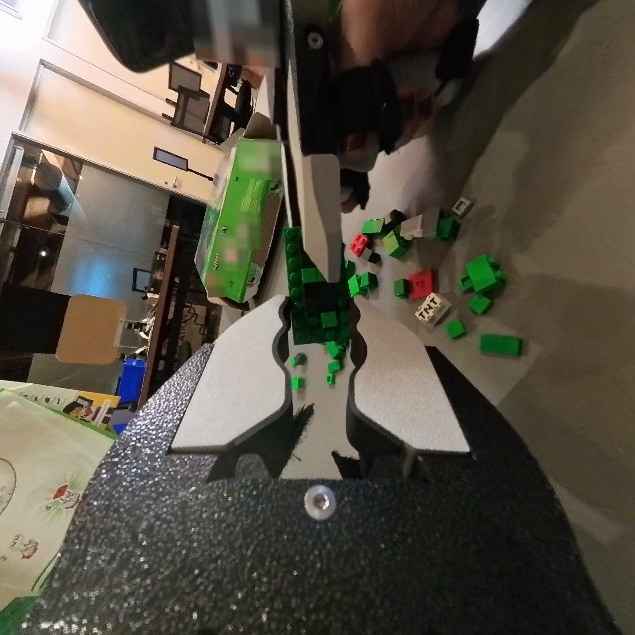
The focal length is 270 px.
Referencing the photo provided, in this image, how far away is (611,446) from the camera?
89 mm

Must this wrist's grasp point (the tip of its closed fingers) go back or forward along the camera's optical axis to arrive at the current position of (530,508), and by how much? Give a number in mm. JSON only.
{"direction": "back", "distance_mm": 91}

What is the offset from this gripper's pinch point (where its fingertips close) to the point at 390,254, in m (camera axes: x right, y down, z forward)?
(0.050, -0.033, 0.037)

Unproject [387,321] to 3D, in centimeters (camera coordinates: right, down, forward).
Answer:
(2.8, 0.2, 10.7)

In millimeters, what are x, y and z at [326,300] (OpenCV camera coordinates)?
(5, -9, 141)

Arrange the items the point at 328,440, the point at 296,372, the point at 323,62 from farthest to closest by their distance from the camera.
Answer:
the point at 296,372, the point at 328,440, the point at 323,62

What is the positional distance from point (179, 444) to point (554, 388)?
131 mm

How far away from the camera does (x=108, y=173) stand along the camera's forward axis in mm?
3269

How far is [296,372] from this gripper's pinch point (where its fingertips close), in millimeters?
154

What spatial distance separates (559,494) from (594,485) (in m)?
0.012

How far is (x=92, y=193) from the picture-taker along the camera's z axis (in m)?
3.180

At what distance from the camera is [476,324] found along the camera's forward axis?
133 millimetres

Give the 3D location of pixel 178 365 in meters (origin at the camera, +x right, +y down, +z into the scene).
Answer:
(-1.409, 0.491, 2.700)

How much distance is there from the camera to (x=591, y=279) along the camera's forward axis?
100mm

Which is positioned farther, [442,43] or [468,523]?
[442,43]

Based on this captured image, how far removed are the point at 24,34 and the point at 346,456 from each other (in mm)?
5245

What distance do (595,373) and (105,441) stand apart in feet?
1.496

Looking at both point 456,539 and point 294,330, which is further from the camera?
point 294,330

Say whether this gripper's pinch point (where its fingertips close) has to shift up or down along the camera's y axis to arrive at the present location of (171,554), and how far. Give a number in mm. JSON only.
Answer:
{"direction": "down", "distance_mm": 48}

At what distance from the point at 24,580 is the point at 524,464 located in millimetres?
463

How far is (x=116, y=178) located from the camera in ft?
10.882

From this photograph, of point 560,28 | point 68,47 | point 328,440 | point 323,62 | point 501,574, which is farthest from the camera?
point 68,47

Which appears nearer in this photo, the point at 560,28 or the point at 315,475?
the point at 560,28

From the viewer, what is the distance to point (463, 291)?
14.1 cm

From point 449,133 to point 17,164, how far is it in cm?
454.3

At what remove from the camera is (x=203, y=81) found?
3.775m

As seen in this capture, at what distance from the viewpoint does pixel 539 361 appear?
4.29 inches
